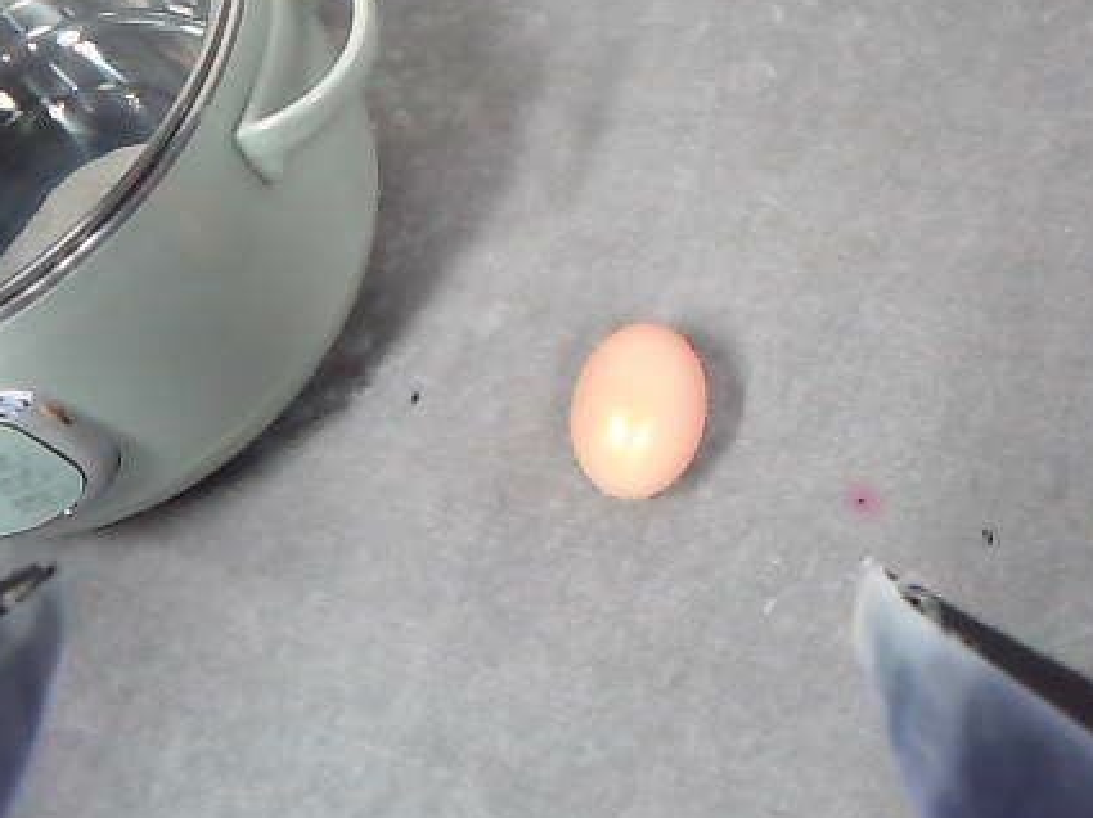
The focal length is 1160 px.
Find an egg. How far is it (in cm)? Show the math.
Location: (641, 387)
Endpoints: (637, 322), (637, 497)
Apparent size = 497 - 322 = 175 px
Real size ≈ 5.7 cm
Distance = focal length · real size / apparent size = 1160 · 5.7 / 175 = 37.8 cm
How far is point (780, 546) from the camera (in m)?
0.364
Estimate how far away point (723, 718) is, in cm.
34.5
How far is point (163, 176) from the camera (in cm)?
32.5
